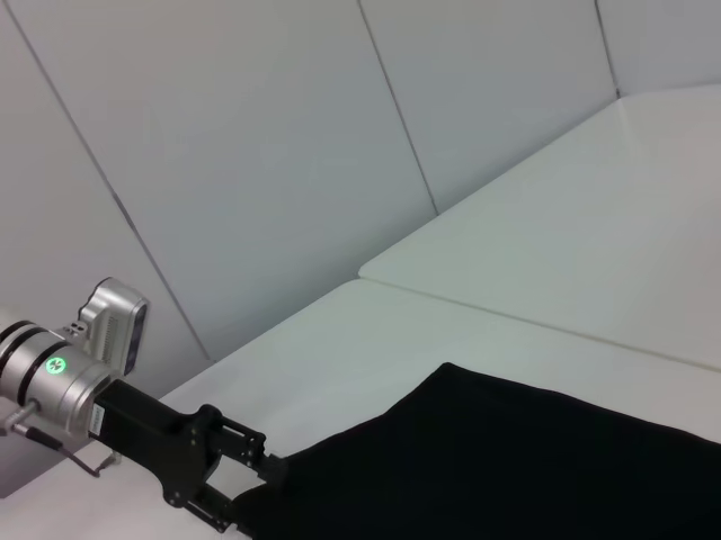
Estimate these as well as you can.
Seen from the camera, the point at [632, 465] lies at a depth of 425 mm.
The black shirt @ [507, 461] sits 470 mm from the camera.
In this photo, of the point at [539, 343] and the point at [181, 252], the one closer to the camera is the point at [539, 343].
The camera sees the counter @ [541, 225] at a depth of 803 mm.
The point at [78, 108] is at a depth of 767 mm.
